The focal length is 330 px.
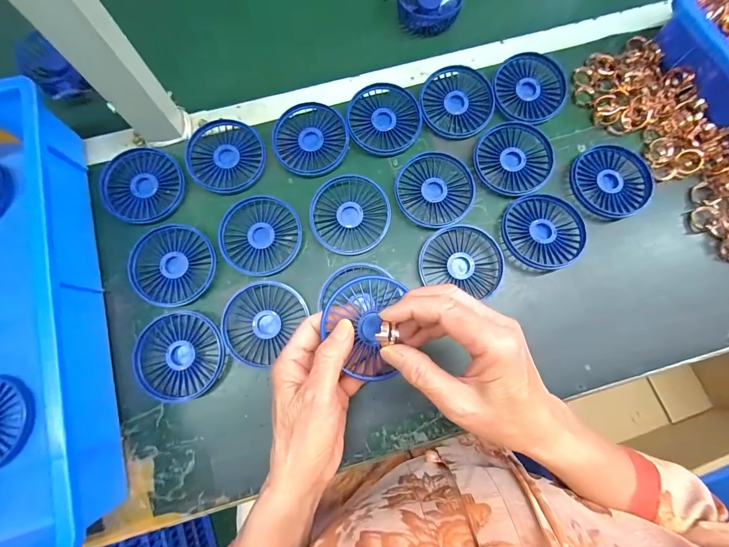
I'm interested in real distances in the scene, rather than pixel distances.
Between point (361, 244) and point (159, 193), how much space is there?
239 millimetres

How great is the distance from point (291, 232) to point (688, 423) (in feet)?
3.043

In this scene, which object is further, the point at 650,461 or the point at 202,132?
the point at 202,132

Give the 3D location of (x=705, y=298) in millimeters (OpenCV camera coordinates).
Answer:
(369, 27, 358)

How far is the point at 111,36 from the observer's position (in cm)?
28.5

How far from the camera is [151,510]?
0.312 meters

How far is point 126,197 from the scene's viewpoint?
1.219 ft

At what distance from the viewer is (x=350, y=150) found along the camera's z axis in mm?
399

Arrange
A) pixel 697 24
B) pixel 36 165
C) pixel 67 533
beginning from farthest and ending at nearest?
pixel 697 24 > pixel 36 165 > pixel 67 533

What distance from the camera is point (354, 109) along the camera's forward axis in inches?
15.45

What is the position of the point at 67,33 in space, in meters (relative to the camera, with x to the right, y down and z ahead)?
(-0.237, -0.191, 0.264)

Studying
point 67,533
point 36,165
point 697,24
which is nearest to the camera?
point 67,533

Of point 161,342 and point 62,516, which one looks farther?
point 161,342

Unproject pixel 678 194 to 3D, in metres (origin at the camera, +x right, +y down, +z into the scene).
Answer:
(0.357, -0.090, 0.377)

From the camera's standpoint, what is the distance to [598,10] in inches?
21.22

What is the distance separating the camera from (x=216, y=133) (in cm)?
38.8

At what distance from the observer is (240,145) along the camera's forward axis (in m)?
0.386

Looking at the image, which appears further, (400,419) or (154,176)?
(154,176)

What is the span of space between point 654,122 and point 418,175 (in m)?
0.292

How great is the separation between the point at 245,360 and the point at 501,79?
43.8 cm

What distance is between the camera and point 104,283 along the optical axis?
0.361 metres

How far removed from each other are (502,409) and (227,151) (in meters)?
0.378

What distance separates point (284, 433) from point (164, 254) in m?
0.241
